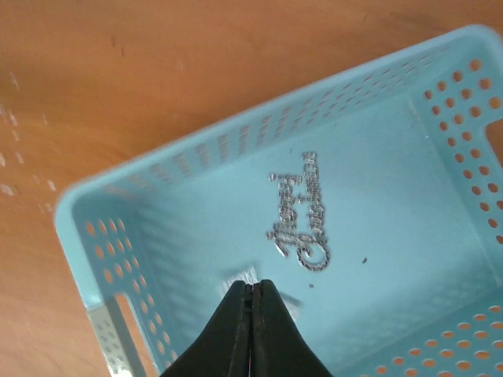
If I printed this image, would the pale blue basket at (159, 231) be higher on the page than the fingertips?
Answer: yes
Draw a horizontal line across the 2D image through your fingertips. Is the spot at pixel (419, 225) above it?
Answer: yes
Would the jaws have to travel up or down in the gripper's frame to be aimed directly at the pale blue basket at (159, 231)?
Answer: down
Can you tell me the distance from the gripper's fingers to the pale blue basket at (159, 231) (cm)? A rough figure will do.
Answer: around 17 centimeters
